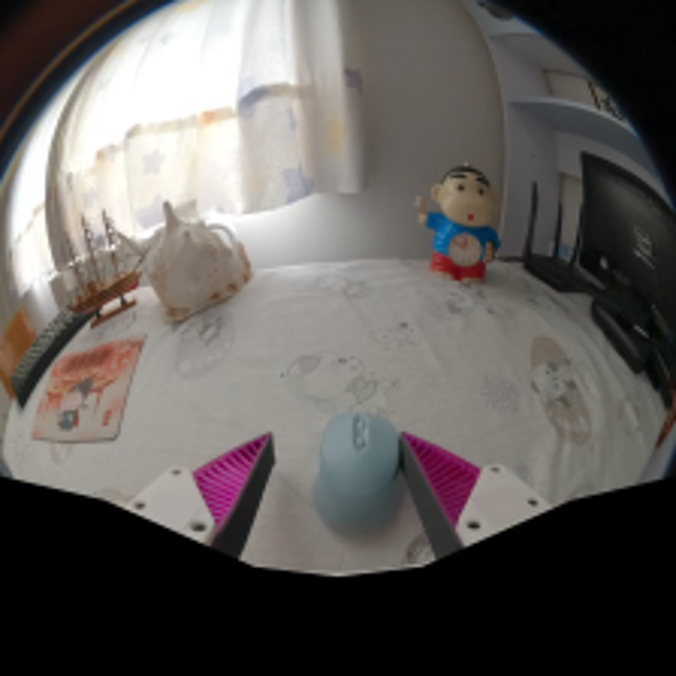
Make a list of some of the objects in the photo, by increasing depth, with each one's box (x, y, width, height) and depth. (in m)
1. white conch shell: [148, 202, 102, 118], 0.348 m
2. cartoon boy figurine: [416, 163, 85, 121], 0.402 m

